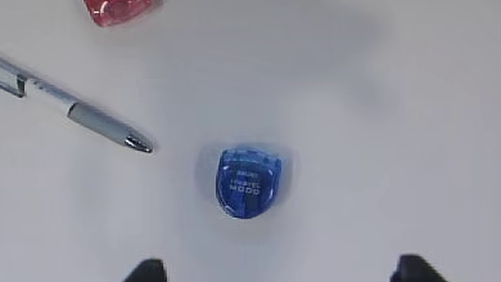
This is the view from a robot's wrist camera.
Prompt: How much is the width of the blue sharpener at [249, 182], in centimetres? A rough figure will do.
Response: 4 centimetres

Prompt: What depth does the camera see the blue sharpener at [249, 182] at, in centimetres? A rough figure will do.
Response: 37 centimetres

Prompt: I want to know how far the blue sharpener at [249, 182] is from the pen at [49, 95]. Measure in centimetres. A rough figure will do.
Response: 14 centimetres

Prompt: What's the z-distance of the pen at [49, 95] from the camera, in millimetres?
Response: 395 millimetres

